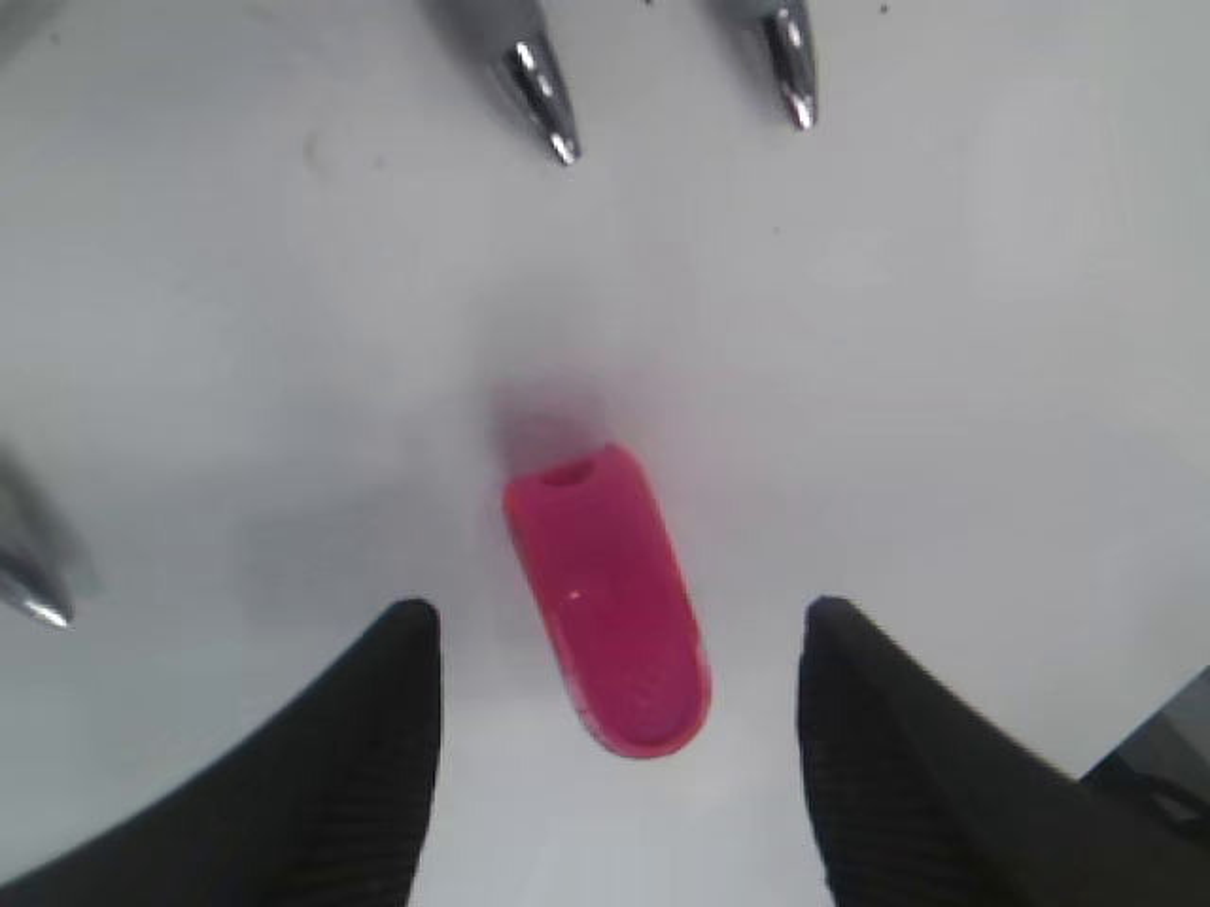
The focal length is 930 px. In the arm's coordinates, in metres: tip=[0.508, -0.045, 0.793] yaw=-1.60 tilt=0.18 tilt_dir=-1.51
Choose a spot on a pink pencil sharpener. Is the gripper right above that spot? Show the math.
Pink pencil sharpener: at (609, 596)
Where the gripper would land: (624, 667)
Offset right in the picture ≈ -0.002 m
Offset up in the picture ≈ 0.012 m
Picture right, in the arm's axes = (cos(yaw), sin(yaw)) = (cos(-1.60), sin(-1.60)) = (-0.029, -1.000)
Picture up, in the arm's axes = (-sin(yaw), cos(yaw)) = (1.000, -0.029)
Move = offset right × picture right + offset up × picture up = -0.002 × (-0.029, -1.000) + 0.012 × (1.000, -0.029) = (0.012, 0.002) m
Goal = tip + move = (0.508, -0.045) + (0.012, 0.002) = (0.520, -0.043) m
Length of the move = √(0.012² + 0.002²) = 0.012 m
Lined up (within 0.02 m)? 0.012 < 0.02, so yes
